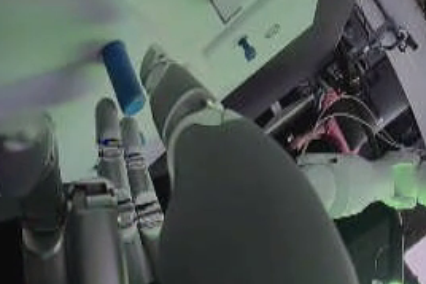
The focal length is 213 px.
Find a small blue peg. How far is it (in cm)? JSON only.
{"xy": [118, 75], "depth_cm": 12.1}
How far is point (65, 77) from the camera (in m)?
0.128
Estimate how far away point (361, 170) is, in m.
0.353
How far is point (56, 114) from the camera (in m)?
0.149
